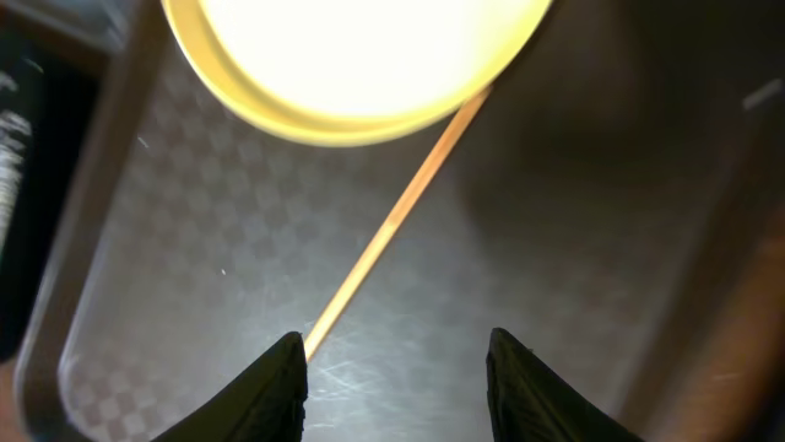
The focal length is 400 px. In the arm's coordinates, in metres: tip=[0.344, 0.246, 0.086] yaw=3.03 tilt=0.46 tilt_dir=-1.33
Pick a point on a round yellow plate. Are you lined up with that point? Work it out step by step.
Round yellow plate: at (312, 127)
Spot straight below the gripper: (423, 293)
Offset right in the image ≈ -0.050 m
Offset up in the image ≈ 0.076 m
Image right, in the arm's axes = (cos(yaw), sin(yaw)) = (cos(3.03), sin(3.03)) = (-0.994, 0.111)
Image up, in the arm's axes = (-sin(yaw), cos(yaw)) = (-0.111, -0.994)
Move = offset right × image right + offset up × image up = -0.050 × (-0.994, 0.111) + 0.076 × (-0.111, -0.994) = (0.041, -0.081) m
New position = tip + move = (0.344, 0.246) + (0.041, -0.081) = (0.385, 0.165) m
Length of the move = √(0.041² + (-0.081)²) = 0.091 m
Lined up (within 0.02 m)? 0.091 ≥ 0.02, so no
